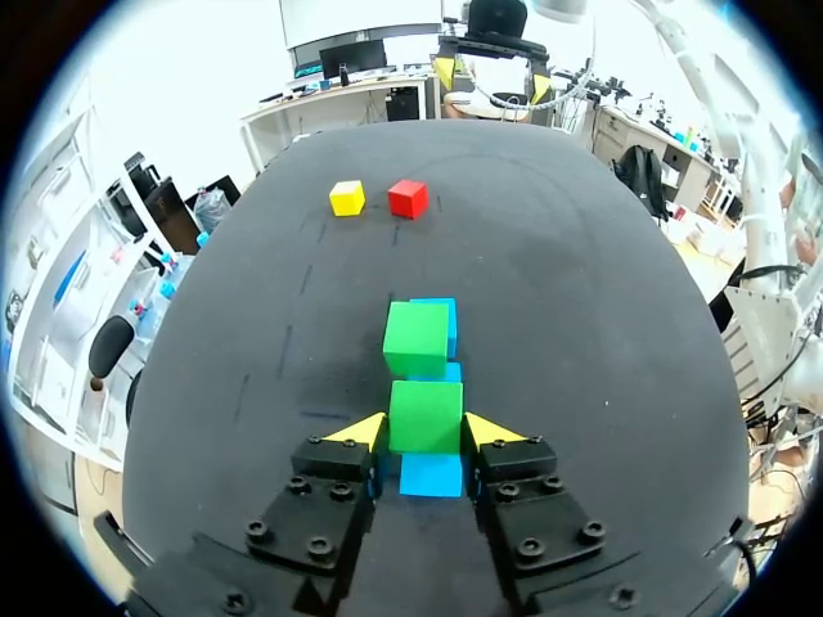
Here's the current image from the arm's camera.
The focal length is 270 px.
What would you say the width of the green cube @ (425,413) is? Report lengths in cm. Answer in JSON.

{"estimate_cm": 3.0}

